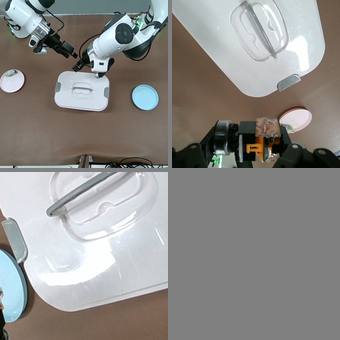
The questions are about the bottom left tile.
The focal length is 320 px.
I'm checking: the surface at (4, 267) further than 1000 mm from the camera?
No.
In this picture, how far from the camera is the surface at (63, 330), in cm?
65.1 cm.
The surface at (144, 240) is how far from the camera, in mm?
328 mm.
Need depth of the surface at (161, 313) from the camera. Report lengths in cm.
51.1 cm.
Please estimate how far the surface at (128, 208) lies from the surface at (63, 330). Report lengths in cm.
38.9 cm.
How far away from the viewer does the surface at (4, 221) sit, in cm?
44.6 cm.
